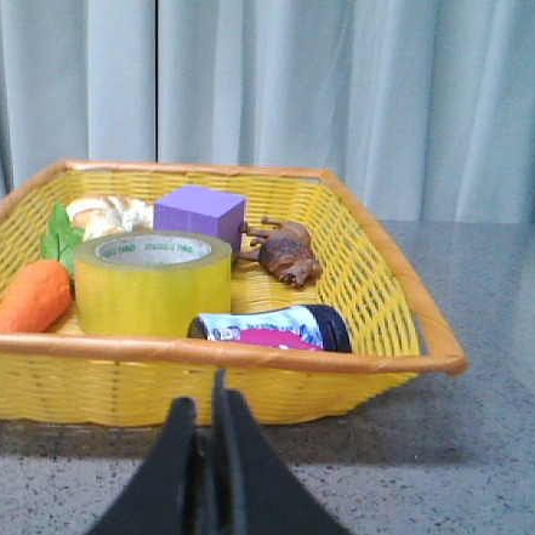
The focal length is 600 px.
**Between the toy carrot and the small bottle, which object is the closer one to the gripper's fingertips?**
small bottle

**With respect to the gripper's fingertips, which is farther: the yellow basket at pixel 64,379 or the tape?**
tape

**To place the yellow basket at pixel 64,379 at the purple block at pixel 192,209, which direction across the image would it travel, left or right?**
right

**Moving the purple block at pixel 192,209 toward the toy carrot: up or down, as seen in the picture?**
down

